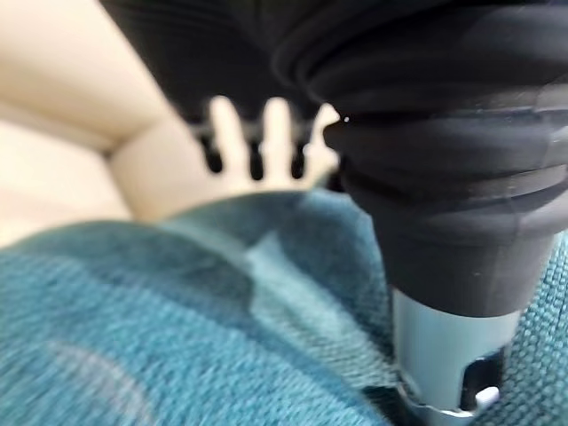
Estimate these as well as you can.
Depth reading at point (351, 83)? Around 6.2 cm
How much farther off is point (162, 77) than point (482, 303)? Around 2.6 cm
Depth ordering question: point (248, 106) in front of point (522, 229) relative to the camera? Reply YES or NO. NO
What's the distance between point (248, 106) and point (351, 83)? Around 6.7 cm
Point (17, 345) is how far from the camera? Around 7.8 cm
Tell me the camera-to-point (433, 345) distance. Around 8.1 cm
